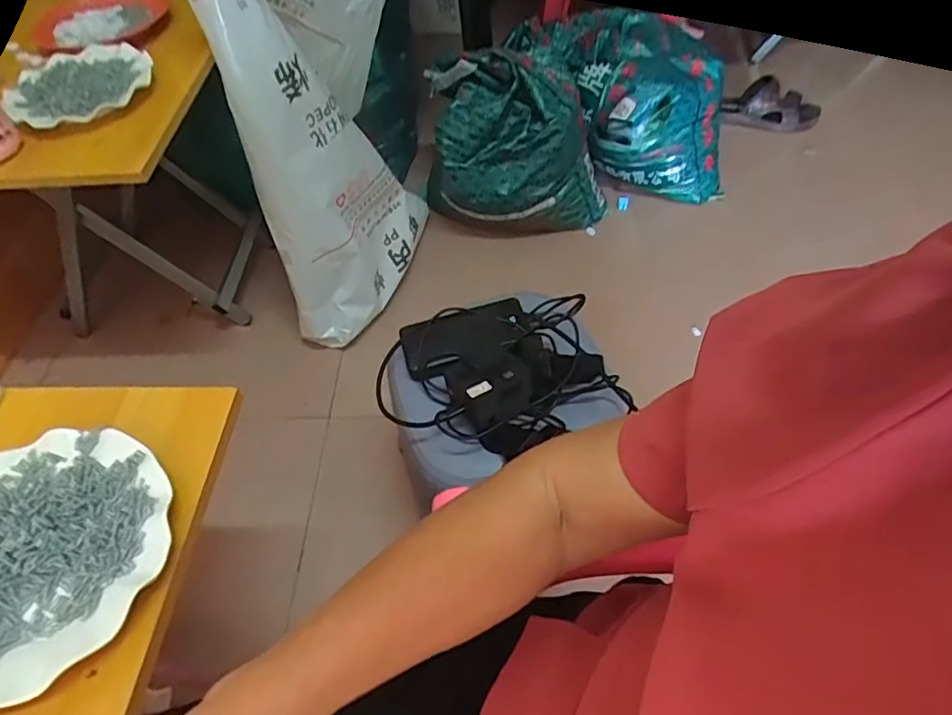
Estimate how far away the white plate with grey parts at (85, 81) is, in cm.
75.4
